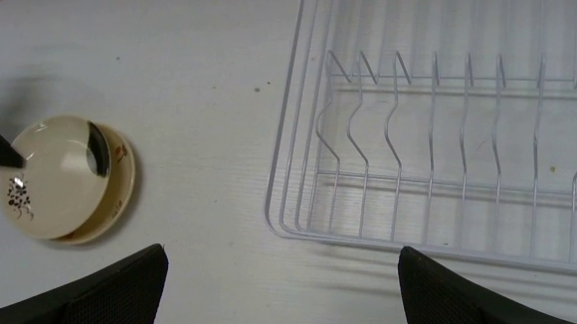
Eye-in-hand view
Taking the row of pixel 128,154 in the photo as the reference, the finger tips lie below it.
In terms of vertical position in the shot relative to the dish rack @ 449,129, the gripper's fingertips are further down.
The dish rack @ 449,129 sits 313 mm from the gripper's fingertips.
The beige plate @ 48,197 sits 438 mm from the gripper's fingertips.
